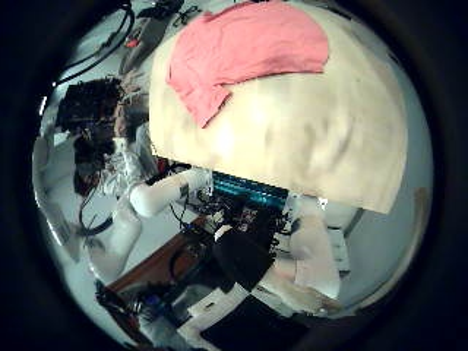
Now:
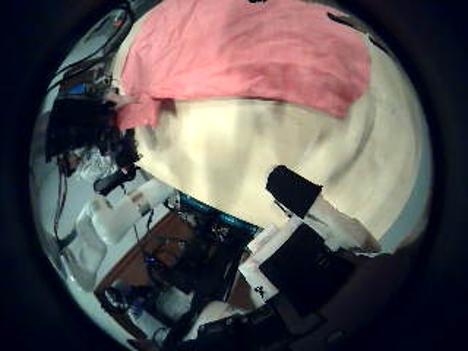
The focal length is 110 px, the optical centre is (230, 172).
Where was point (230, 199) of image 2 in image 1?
[261, 167]
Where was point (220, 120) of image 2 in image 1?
[252, 111]
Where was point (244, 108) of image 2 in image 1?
[266, 102]
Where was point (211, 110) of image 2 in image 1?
[246, 106]
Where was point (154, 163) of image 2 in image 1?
[195, 153]
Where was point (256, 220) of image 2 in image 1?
[284, 183]
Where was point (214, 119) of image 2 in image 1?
[248, 110]
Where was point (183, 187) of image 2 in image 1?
[221, 168]
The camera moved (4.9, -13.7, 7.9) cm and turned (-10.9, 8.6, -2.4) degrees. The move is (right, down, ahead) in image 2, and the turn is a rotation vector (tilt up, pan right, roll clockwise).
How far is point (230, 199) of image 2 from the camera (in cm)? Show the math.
In image 1: (261, 167)
Lens distortion: small
Without the rotation = (261, 167) rotated by (10.9, -8.6, 2.4) degrees = (245, 147)
Parallax in y = 147 - 199 = -52 px
Pixels from centre = 147 - 172 = -25 px
Depth = (focal length * move down - pixels from centre * move ahead) / parallax = (110 * (-13.7) - (-25) * 7.9) / (-52) = (-1507 - (-197.5)) / (-52) = -1309.5 / (-52) = 25.2 cm
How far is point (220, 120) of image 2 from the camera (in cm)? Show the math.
In image 1: (252, 111)
Lens distortion: too large to triangulate
Depth by eye ~ 17.6 cm
